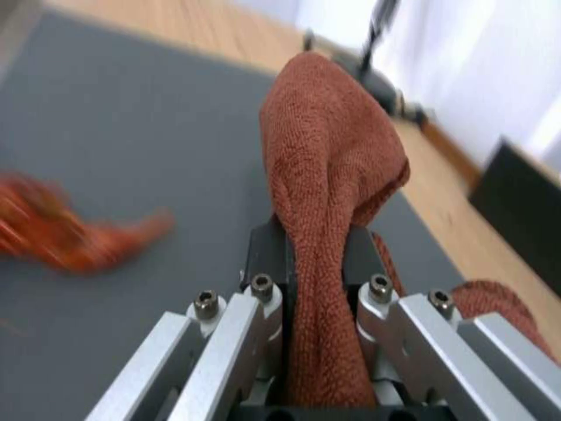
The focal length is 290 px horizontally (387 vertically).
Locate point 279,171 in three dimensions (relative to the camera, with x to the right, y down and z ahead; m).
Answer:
(-0.001, -0.013, 0.123)

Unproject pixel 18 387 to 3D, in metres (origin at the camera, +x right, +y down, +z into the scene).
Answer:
(-0.106, 0.053, 0.114)

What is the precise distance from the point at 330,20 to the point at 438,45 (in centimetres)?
38.4

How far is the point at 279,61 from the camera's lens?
483mm

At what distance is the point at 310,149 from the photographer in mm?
119

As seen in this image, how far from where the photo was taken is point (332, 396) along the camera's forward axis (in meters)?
0.08

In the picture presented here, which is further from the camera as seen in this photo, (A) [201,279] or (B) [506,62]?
(B) [506,62]

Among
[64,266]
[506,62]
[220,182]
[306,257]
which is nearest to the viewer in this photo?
[306,257]

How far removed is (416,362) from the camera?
0.07m

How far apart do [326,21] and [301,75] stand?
2.799ft

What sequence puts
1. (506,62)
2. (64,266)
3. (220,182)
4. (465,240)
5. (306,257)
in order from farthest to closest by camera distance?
(506,62)
(465,240)
(220,182)
(64,266)
(306,257)

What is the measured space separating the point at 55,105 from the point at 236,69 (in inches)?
8.75

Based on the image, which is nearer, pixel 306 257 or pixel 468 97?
pixel 306 257

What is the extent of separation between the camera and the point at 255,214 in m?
0.23

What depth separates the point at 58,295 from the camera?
14.0 cm

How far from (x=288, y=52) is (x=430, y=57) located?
0.31 m

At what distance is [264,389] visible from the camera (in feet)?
0.30

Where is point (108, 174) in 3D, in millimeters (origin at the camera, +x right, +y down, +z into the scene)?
(-121, -20, 198)

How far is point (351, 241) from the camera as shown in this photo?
0.368 ft

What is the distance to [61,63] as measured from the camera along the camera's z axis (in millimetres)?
257

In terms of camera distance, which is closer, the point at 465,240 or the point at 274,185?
the point at 274,185

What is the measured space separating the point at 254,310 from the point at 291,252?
0.102 ft

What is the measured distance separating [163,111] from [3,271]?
0.16 meters
